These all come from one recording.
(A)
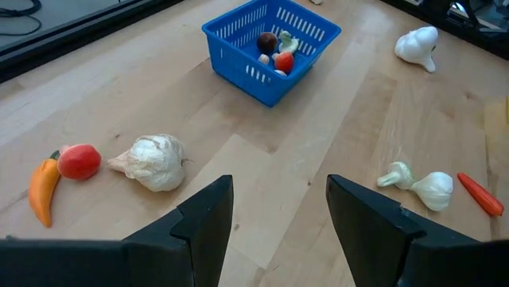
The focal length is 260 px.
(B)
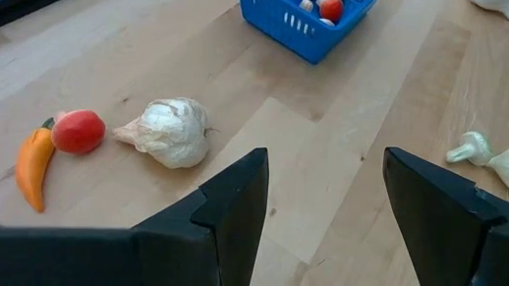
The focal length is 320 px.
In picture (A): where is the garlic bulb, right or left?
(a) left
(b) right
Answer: (a) left
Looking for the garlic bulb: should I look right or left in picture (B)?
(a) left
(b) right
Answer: (a) left
